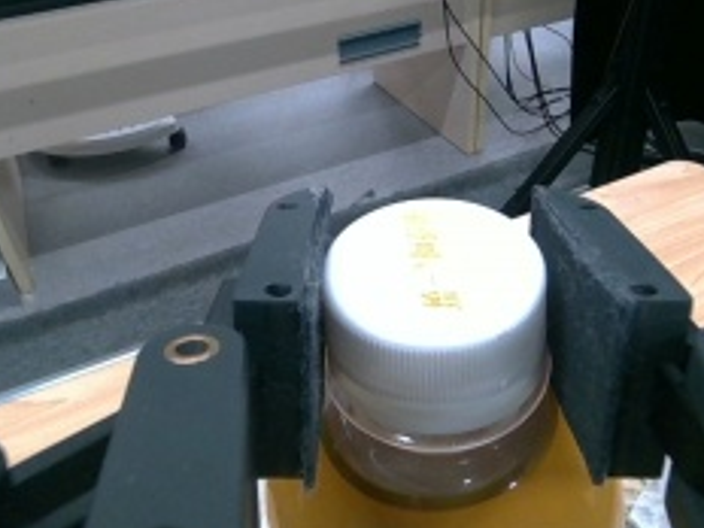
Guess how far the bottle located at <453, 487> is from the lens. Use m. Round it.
about 0.08 m

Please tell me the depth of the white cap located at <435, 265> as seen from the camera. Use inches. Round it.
about 4 in

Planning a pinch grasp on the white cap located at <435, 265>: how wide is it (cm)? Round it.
about 3 cm

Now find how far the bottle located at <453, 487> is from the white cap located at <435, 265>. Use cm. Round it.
about 3 cm

